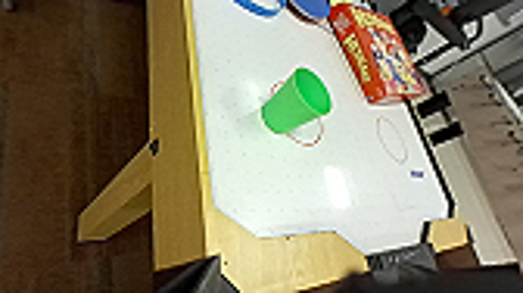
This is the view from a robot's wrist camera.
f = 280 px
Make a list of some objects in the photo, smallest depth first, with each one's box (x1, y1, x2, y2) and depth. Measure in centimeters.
- green plastic cup: [262, 69, 330, 134], 38.2 cm
- red cereal box: [330, 3, 426, 103], 74.9 cm

